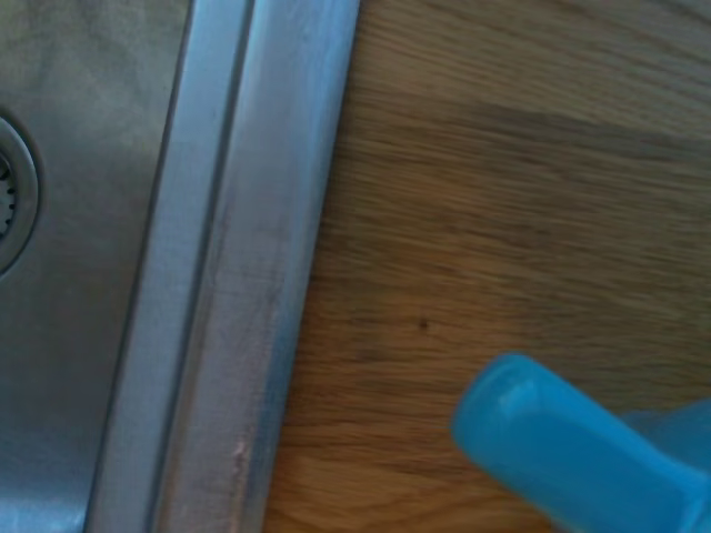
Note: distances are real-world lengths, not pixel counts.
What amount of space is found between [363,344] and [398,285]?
0.061 ft

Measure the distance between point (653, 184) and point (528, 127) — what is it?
39 mm

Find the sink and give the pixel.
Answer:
(233, 278)

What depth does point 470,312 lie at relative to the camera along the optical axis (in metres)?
0.18

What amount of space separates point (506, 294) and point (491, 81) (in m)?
0.06

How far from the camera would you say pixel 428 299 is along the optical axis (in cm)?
18.4

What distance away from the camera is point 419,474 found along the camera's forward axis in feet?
0.60

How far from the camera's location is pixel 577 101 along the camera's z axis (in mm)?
187

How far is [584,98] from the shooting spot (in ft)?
0.61

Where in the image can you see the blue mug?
(578, 450)

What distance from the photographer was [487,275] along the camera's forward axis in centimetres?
18.5

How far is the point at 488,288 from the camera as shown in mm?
185

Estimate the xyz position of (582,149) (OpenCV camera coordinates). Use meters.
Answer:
(0.061, -0.034, 0.187)

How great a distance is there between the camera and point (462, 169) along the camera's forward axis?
0.18 meters

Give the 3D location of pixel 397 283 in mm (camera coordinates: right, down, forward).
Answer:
(9, 4, 183)

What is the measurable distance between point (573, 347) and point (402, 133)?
0.250 feet
